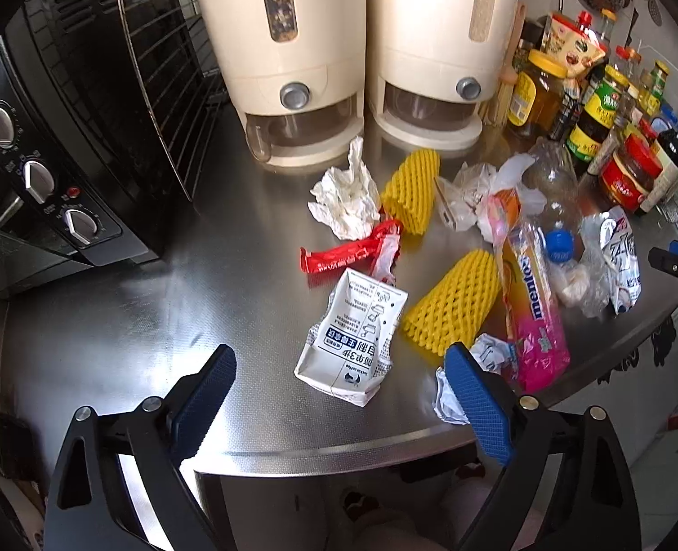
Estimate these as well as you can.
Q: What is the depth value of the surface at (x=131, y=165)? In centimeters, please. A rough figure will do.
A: ~19 centimeters
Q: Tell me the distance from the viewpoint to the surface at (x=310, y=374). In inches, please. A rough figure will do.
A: ~7 inches
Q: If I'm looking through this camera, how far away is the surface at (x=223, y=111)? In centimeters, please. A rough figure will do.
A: ~38 centimeters
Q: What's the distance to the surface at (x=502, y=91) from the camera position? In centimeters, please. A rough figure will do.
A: ~27 centimeters
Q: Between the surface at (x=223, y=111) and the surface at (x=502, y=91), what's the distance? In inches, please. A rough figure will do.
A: ~17 inches
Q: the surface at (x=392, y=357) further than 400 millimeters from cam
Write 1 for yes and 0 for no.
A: 0
